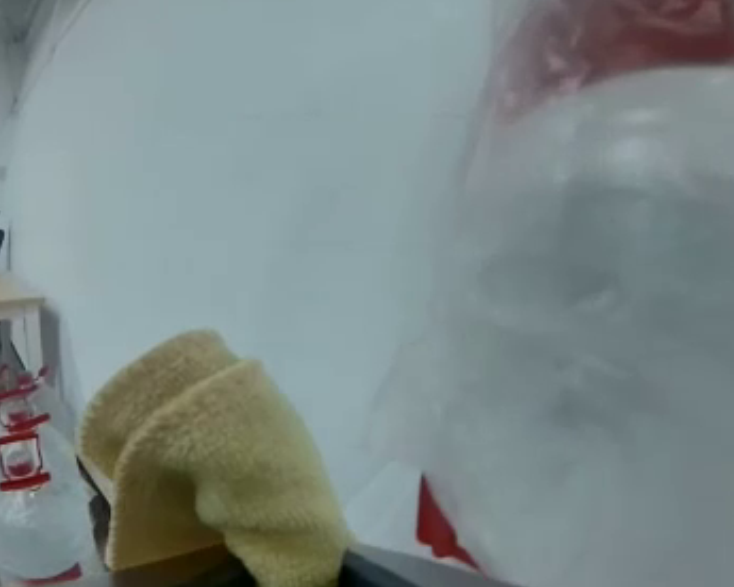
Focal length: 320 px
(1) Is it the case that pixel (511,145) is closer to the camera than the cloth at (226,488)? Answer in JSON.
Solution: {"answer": false}
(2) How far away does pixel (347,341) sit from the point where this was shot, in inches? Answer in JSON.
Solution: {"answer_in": 14.2}
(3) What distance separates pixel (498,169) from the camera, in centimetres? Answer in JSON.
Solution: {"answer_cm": 30.6}
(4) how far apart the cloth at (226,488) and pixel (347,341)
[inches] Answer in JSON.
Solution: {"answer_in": 11.6}
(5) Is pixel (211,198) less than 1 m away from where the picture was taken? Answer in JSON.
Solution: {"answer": true}
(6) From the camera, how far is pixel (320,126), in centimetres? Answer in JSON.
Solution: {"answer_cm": 39.3}
